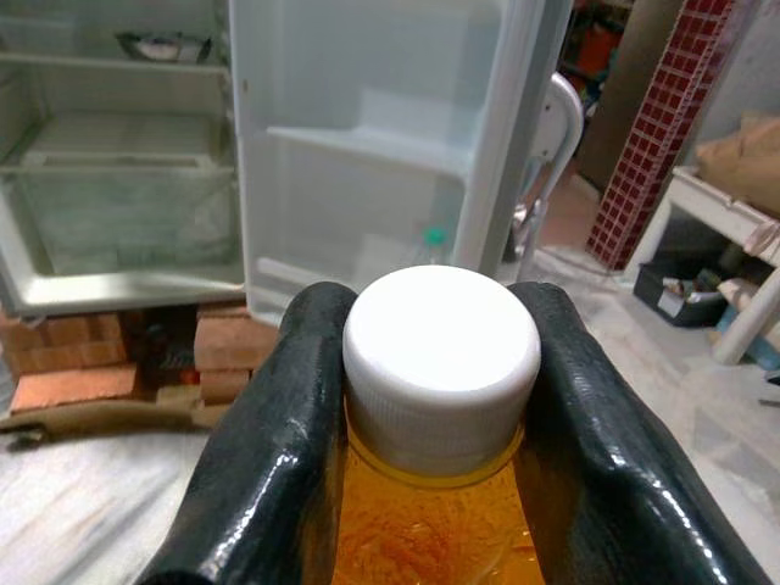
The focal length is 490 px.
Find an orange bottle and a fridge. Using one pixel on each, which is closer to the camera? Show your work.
Orange bottle: at (443, 344), depth ≈ 6.9 cm
Fridge: at (201, 151), depth ≈ 91.8 cm
Depths: 6.9 < 91.8
Closer: orange bottle
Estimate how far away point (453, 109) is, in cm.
64.6
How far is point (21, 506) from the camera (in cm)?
83.7
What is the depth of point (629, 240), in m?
1.693
